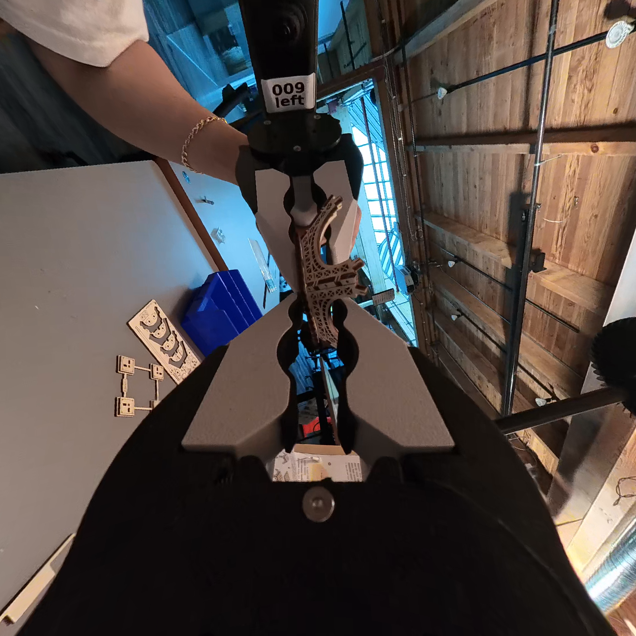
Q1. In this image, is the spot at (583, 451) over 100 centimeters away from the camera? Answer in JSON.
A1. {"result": true}

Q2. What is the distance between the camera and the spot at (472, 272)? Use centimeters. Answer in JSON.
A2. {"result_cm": 454.9}

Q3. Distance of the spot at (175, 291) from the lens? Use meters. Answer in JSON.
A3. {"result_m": 0.570}

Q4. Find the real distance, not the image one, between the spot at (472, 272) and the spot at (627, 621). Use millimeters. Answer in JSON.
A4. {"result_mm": 4719}

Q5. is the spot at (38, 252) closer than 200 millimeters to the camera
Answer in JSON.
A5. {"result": false}

